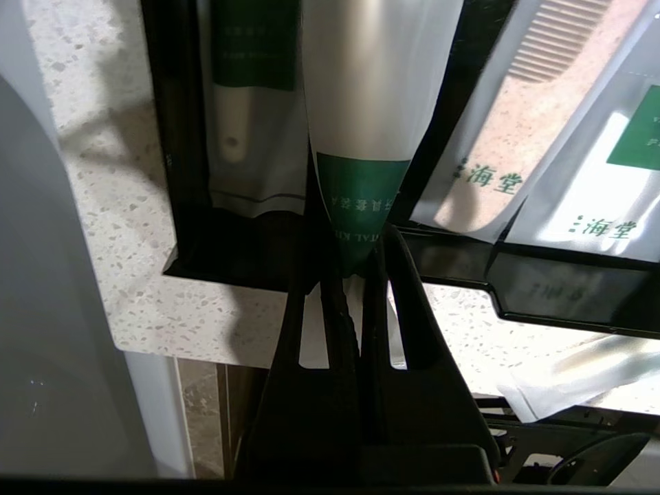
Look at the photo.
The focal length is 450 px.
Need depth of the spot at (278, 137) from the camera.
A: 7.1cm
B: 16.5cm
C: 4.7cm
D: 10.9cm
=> B
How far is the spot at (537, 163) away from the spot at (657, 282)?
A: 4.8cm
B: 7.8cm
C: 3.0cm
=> B
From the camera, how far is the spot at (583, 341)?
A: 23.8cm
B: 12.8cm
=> A
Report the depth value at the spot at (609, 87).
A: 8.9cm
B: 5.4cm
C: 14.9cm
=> C
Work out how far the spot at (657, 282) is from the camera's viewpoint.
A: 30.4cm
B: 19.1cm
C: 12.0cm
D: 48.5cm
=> B
